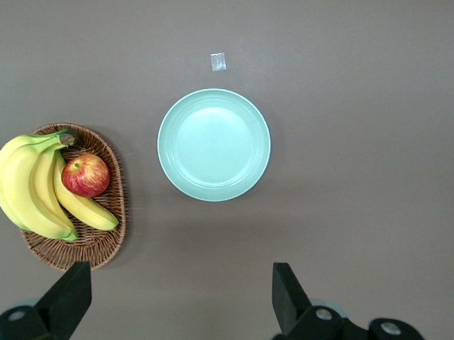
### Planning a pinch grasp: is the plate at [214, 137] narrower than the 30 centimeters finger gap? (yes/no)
Yes

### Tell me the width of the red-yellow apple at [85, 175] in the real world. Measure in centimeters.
The red-yellow apple at [85, 175]: about 7.6 centimeters.

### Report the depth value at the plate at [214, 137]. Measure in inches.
21.8 inches or so.

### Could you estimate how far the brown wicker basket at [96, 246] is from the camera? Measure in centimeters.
58.7 centimeters.

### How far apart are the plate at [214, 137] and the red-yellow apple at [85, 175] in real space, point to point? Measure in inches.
Around 9.0 inches, point to point.

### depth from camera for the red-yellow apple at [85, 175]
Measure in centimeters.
The depth is 51.0 centimeters.

